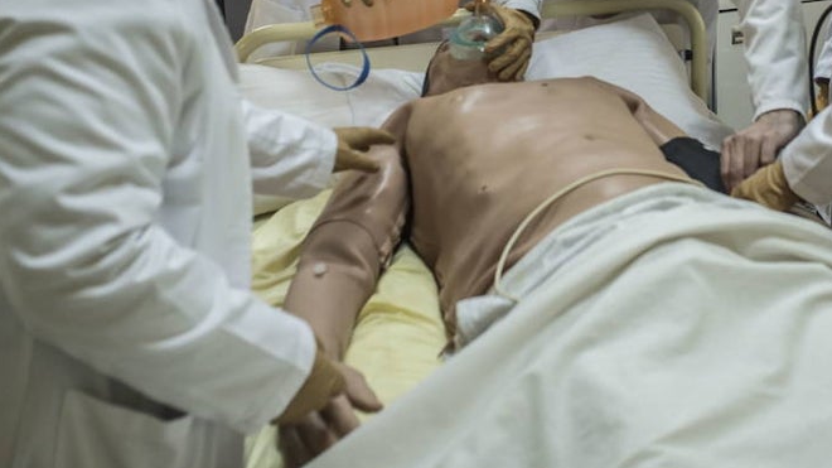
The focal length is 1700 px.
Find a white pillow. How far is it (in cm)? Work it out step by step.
Location: (550, 58)
Edge pixels: (245, 91), (686, 72)
Size in pixels = √((686 − 245)² + (91 − 72)²) = 441 px
True size ≈ 70.5 cm
Depth = focal length × true size / size in pixels = 1700 × 70.5 / 441 = 271.8 cm
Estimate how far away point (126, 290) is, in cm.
154.0
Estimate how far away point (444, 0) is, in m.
2.704
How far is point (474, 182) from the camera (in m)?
2.291
